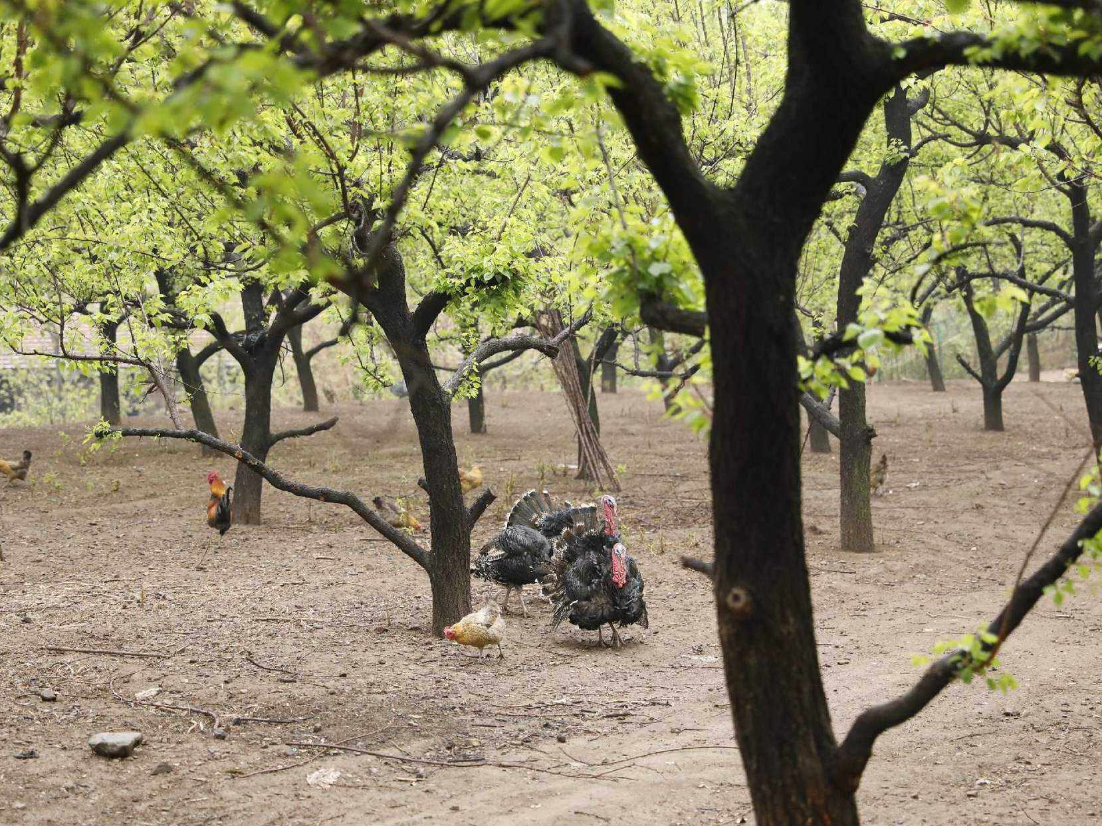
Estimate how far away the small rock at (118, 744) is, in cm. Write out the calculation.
Edges: (87, 742), (143, 739)
Actual size ≈ 30.9 cm
Apparent size = √((143 - 87)² + (742 - 739)²) = 56 px
Focal length ≈ 1110 px
Depth = focal length × actual size / apparent size = 1110 × 30.9 / 56 = 612.5 cm
